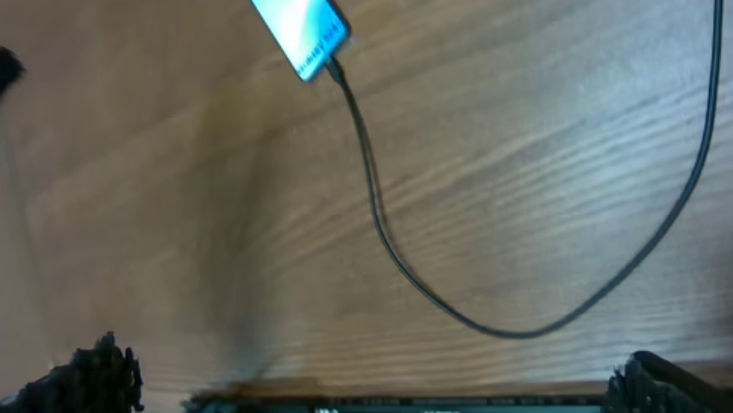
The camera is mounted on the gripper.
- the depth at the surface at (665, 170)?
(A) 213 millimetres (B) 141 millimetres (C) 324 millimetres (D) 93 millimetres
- (C)
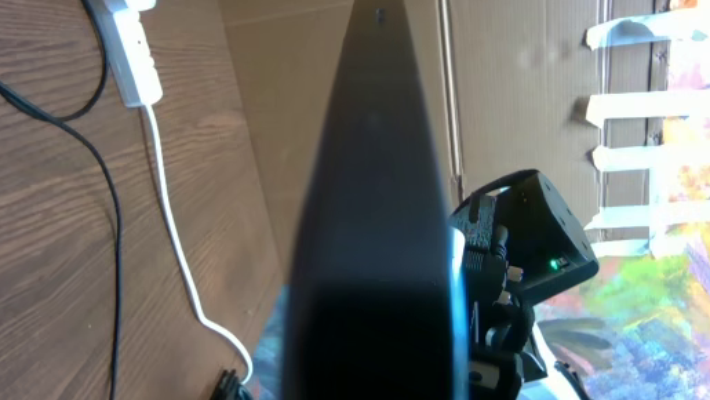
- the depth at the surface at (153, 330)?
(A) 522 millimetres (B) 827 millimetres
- (A)
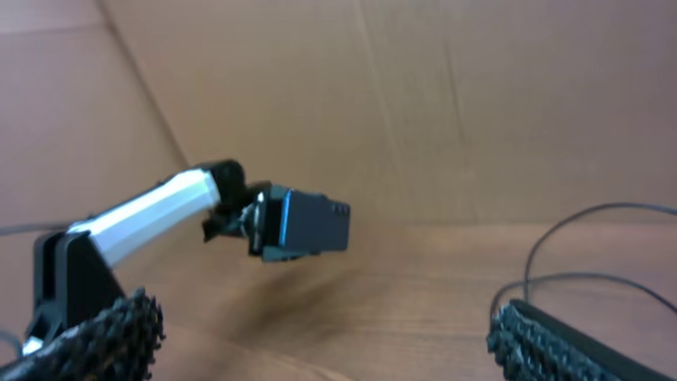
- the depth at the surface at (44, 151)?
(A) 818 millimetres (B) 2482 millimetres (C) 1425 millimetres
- (A)
